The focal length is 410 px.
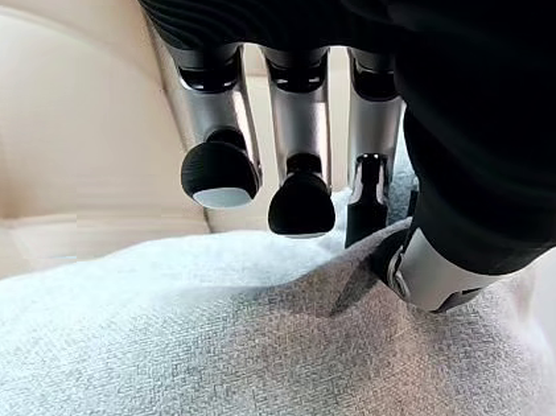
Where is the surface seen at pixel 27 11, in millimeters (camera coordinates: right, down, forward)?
(-238, -186, 465)

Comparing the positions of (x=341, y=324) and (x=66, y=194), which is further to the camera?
(x=66, y=194)

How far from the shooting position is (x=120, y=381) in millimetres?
105

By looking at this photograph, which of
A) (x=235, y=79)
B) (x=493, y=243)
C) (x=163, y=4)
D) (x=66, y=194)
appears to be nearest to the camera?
(x=493, y=243)

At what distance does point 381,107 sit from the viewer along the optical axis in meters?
0.124

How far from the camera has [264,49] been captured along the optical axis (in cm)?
11.7

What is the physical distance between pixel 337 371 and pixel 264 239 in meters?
0.066

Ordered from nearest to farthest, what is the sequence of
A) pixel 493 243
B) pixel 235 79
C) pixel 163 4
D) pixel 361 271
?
pixel 493 243 < pixel 163 4 < pixel 361 271 < pixel 235 79

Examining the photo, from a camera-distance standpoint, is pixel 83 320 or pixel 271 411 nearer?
pixel 271 411

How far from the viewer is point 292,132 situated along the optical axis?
138 millimetres

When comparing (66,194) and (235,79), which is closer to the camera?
(235,79)

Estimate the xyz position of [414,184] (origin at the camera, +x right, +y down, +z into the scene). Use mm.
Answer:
(47, -8, 139)

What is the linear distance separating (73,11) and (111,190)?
200mm

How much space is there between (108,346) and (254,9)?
8.7cm

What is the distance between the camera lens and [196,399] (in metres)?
0.099

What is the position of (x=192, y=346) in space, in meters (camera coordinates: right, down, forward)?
(-0.022, 0.035, 0.105)

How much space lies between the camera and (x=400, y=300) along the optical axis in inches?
4.36

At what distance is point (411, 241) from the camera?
0.313 feet

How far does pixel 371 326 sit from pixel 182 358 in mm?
50

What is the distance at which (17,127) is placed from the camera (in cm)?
41.9

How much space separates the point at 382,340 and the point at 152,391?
6.0cm

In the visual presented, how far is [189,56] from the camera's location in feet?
0.386

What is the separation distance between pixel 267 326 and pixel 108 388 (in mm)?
41
